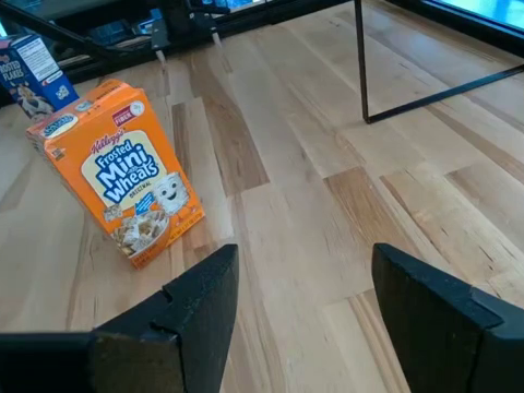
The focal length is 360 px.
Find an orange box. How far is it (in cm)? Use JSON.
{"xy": [100, 140], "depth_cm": 23.0}
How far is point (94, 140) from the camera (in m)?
0.227
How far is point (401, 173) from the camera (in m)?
0.307
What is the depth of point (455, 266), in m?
0.232
